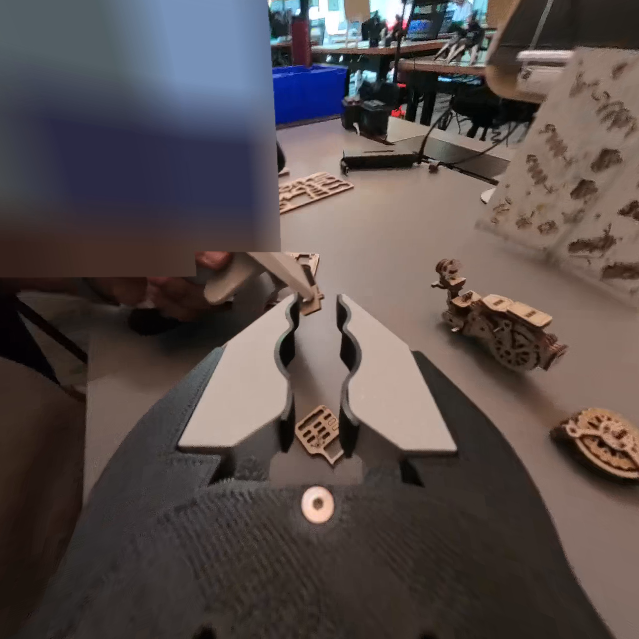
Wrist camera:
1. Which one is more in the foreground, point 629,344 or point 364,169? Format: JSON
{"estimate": "point 629,344"}
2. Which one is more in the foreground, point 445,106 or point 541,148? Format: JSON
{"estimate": "point 541,148"}
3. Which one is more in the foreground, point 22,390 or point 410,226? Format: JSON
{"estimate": "point 22,390"}
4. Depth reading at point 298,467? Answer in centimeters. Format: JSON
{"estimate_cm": 16.9}
